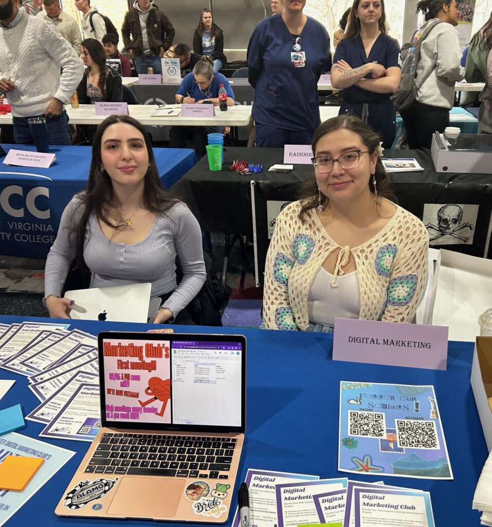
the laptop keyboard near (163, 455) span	0.27 meters
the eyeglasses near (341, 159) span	0.14 meters
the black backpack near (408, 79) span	0.46 meters
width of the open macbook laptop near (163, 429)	0.29 meters
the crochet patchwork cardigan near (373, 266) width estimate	0.41 meters
